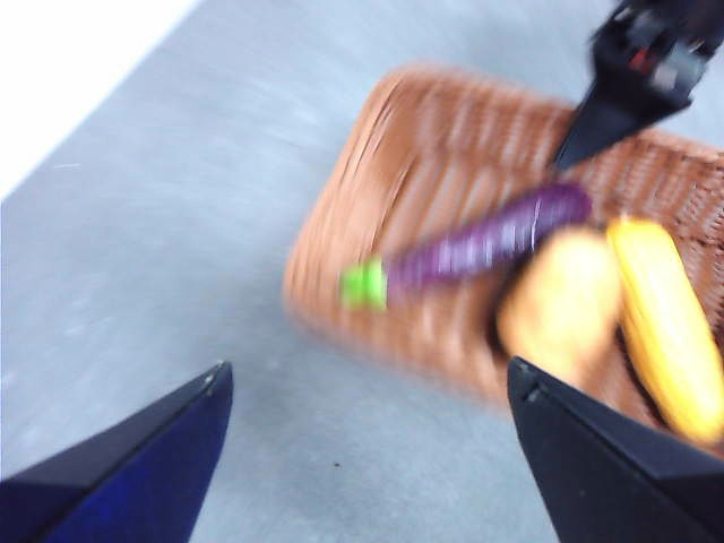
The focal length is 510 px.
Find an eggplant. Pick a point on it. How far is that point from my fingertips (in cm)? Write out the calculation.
Where the fingertips would meet: pixel (370, 376), depth: about 13.3 cm
Eggplant: pixel (509, 234), depth: about 34.6 cm
Forward = object depth - fingertip depth = 34.6 - 13.3 = 21.3 cm
Right of the fingertips: about 9.4 cm
Down from the fingertips: about -5.2 cm
Straight-line distance = sqrt(forward^2 + right^2 + down^2) = sqrt(21.3^2 + 9.4^2 + (-5.2)^2) = 23.9 cm
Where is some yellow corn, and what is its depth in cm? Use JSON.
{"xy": [674, 355], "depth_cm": 30.0}
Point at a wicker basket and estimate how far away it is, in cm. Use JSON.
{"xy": [444, 146], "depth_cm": 40.0}
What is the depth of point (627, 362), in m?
0.328
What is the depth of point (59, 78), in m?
0.625
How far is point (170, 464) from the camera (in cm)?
8.5
